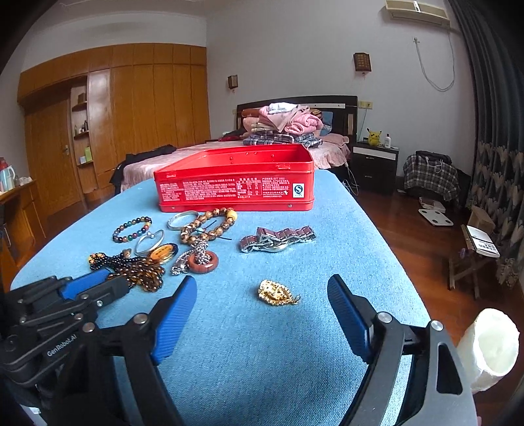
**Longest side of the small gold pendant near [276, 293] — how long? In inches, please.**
Roughly 1.2 inches at its longest.

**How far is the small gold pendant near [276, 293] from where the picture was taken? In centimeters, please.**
14.0 centimeters.

